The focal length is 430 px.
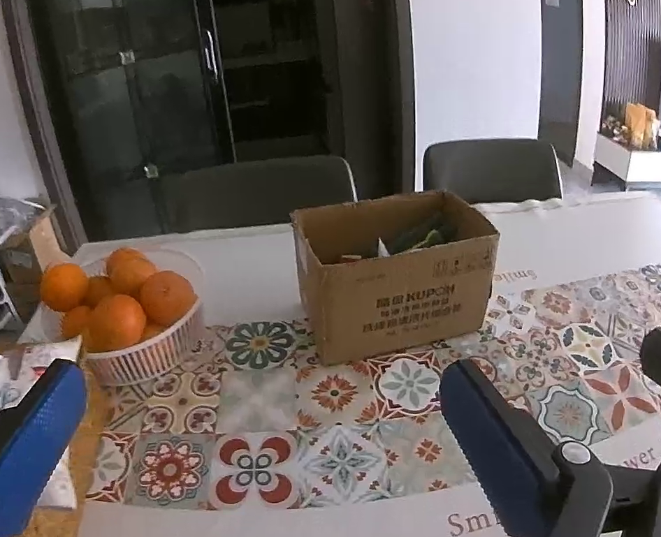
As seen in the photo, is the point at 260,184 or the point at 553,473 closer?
the point at 553,473

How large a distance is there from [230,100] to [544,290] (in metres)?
1.55

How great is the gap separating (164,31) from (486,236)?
4.875 ft

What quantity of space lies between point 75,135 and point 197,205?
45.69 inches

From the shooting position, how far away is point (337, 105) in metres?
1.77

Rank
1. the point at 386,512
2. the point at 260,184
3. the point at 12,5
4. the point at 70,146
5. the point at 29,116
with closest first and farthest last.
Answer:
the point at 386,512, the point at 260,184, the point at 12,5, the point at 29,116, the point at 70,146

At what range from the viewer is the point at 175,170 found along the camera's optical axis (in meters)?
1.71

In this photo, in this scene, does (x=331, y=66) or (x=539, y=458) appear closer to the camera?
(x=539, y=458)

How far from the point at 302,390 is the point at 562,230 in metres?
0.62

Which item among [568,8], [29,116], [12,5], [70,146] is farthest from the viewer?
[568,8]

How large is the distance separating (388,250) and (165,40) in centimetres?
135.8

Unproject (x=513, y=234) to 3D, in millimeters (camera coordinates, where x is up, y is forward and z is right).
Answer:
(62, 792, 362)

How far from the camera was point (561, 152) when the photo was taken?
3174mm

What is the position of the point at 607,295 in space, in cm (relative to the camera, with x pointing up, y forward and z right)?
(-5.2, 61.5, 47.0)

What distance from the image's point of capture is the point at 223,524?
360mm

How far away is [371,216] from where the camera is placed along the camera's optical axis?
598 millimetres

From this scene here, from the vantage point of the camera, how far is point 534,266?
2.287 feet

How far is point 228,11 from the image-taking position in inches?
59.13

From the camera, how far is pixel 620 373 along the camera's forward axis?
18.93 inches

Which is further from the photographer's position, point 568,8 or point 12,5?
point 568,8

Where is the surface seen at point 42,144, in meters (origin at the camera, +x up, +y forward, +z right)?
(0.507, 1.430, -1.178)

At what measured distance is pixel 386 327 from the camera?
1.715 ft

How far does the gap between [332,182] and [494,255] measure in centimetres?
43.9
